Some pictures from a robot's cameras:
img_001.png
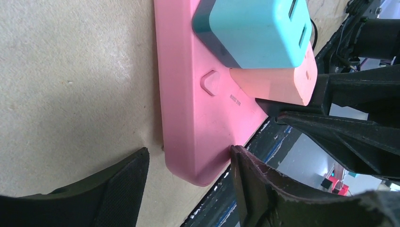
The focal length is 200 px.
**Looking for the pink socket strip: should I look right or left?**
right

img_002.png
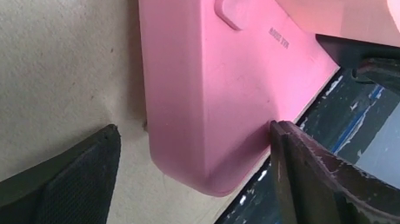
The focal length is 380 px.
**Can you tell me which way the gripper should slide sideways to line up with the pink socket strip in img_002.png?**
right

